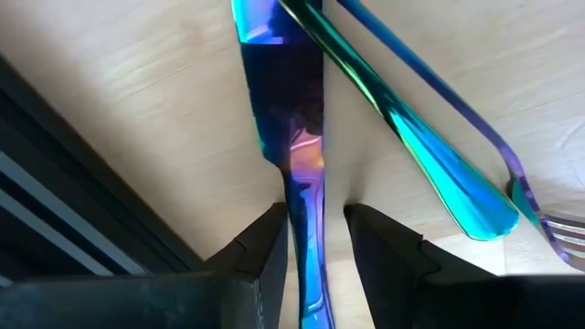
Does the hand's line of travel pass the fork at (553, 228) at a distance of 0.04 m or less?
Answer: no
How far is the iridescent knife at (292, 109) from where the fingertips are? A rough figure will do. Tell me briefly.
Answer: About 0.05 m straight-line.
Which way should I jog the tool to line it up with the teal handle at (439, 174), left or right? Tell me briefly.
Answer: Hmm, right.
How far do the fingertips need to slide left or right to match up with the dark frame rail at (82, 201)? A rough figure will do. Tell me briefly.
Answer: 0.08 m left, more or less.
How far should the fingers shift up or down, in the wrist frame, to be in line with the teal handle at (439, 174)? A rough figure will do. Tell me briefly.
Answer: I'd say 0.02 m up.
